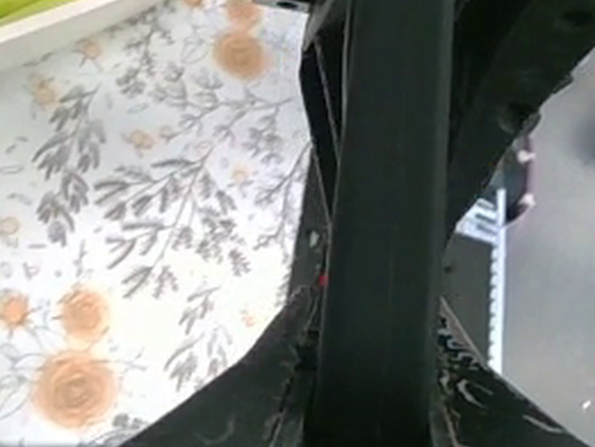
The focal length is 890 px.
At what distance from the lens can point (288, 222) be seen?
1.925 ft

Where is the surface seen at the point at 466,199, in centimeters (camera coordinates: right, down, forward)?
(4.1, -0.6, 21.5)

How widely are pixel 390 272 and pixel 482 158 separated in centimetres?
11.6

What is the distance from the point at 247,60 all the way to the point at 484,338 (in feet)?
0.839

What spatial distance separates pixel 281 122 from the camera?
618mm

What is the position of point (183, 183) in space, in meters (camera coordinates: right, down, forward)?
(-0.070, -0.025, 0.564)

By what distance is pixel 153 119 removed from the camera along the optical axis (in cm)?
57.4

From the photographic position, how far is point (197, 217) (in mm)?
559

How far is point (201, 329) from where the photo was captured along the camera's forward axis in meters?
0.530

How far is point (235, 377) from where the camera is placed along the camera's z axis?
104 millimetres

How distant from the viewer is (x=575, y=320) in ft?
2.166

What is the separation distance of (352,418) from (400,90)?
37 mm

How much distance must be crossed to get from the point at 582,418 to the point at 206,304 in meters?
0.286

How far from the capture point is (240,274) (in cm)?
55.6

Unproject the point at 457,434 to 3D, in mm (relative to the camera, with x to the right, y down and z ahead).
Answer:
(16, 20, 86)

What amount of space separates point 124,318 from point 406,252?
0.434 metres

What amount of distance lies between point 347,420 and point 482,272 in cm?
56.3

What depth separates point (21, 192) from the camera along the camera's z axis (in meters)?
0.517
